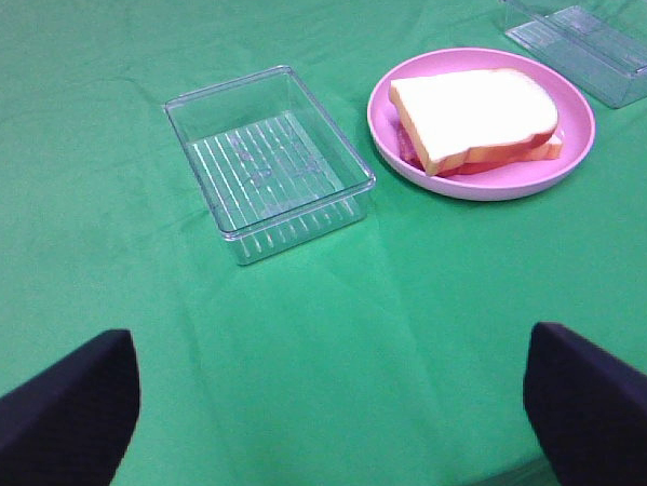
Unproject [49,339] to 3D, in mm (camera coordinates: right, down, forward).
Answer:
(-206, 72, 410)

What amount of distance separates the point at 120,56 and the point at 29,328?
0.373m

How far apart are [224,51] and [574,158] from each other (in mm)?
416

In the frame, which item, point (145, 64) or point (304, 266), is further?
point (145, 64)

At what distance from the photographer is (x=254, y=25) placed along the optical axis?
2.233ft

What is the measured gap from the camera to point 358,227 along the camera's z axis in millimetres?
462

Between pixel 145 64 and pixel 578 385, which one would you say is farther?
pixel 145 64

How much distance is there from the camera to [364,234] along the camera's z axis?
1.499 feet

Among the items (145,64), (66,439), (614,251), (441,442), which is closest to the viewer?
(66,439)

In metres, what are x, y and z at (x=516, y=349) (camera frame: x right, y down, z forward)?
(0.139, 0.076, 0.386)

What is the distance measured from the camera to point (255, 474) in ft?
1.122

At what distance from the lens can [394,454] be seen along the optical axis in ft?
1.134

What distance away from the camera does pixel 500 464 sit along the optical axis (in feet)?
1.114

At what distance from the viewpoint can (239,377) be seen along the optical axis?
0.382m

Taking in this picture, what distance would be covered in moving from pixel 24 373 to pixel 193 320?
12.2 centimetres

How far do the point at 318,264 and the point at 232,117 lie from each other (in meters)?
0.201

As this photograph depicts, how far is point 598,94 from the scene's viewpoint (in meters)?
0.556

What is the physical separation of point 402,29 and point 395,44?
0.116 feet

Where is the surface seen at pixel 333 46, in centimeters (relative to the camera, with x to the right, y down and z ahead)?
(1.2, -23.8, 64.2)

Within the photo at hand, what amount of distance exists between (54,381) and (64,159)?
502 mm

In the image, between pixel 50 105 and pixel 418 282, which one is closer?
pixel 418 282

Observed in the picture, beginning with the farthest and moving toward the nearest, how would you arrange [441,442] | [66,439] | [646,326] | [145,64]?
[145,64]
[646,326]
[441,442]
[66,439]

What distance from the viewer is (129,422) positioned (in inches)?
4.60
